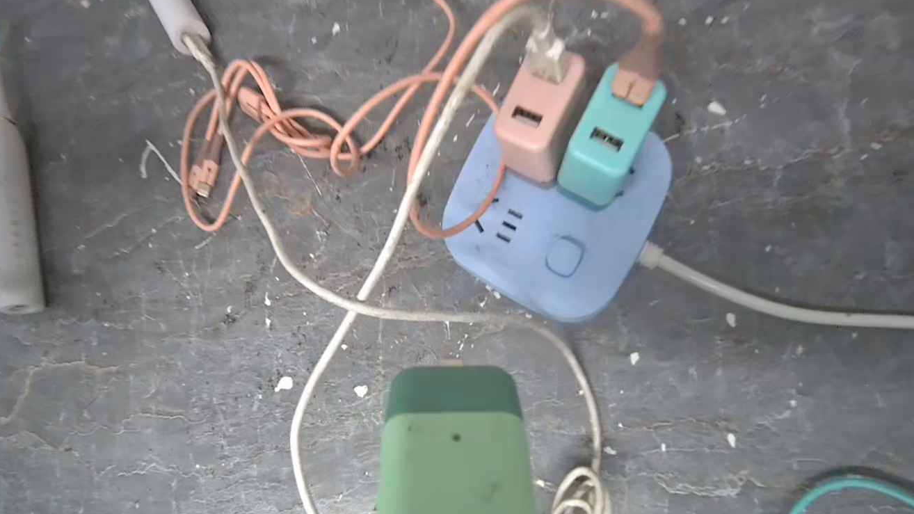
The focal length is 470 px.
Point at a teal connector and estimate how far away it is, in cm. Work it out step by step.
Position in the image: (613, 129)
Endpoints: (579, 122), (638, 150)
Span in pixels = √((638 − 579)² + (150 − 122)²) = 65 px
Real span ≈ 2.5 cm
Depth = focal length × real span / span in pixels = 470 × 2.5 / 65 = 18.1 cm
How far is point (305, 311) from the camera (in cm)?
29.2
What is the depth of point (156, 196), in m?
0.324
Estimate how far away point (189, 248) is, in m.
0.315
